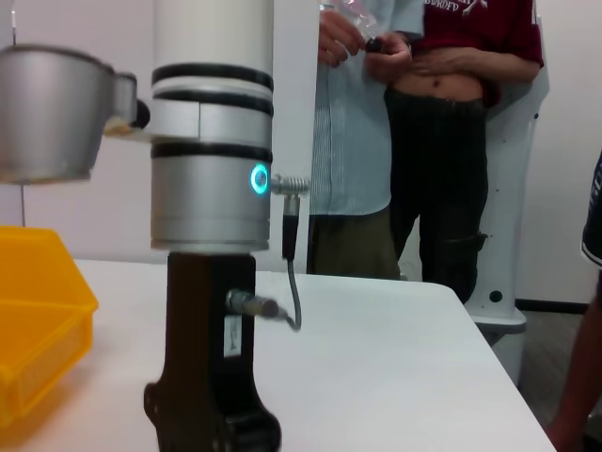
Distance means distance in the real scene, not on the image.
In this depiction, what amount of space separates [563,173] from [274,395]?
2.765 metres

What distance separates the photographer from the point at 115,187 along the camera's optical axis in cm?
79.4

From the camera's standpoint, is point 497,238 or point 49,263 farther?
point 497,238

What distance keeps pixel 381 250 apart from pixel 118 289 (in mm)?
605

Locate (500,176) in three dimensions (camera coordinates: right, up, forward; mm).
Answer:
(682, 172, 1910)

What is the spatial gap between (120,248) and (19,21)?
1.055 feet

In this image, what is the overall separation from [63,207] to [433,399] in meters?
0.570

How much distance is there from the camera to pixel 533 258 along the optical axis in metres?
2.960

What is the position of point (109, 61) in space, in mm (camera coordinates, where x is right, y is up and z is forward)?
(-242, 218, 756)

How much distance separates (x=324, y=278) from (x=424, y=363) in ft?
0.827

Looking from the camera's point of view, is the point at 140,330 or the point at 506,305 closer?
the point at 140,330

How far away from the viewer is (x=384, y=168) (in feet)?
3.716

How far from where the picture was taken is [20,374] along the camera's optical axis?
35.9 cm

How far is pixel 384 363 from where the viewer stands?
534 mm

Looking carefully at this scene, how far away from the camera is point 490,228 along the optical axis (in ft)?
6.393

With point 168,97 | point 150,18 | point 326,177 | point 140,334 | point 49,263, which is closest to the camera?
point 168,97

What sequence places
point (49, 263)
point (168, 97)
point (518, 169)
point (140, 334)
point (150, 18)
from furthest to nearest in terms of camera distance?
point (518, 169)
point (150, 18)
point (140, 334)
point (49, 263)
point (168, 97)

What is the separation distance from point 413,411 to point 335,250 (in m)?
0.706

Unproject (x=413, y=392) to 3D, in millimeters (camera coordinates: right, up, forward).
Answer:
(99, -137, 483)

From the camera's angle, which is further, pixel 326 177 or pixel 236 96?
pixel 326 177

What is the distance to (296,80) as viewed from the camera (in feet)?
2.509

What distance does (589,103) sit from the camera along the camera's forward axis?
108.74 inches

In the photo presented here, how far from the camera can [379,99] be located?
1098 millimetres
